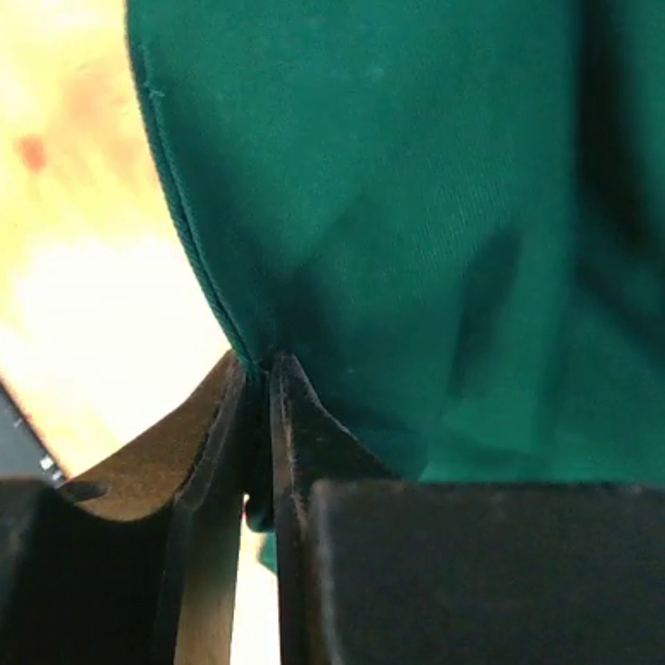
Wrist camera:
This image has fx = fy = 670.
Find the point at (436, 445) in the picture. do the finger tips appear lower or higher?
higher
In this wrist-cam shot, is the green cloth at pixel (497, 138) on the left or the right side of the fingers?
right
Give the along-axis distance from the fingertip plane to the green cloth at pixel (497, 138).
4.0 centimetres
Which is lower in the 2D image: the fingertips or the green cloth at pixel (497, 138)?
the fingertips
